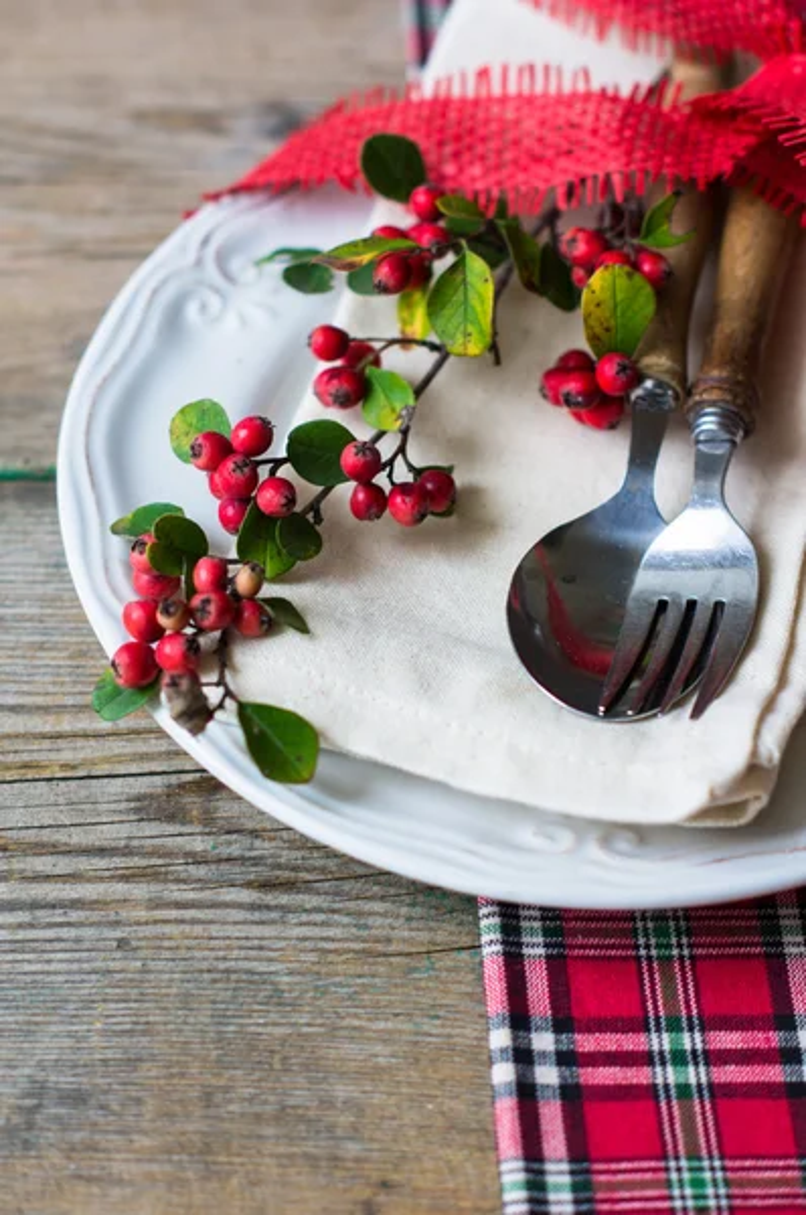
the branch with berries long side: 18.4 cm
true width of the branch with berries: 7.5 cm
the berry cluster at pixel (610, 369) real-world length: 5.5 cm
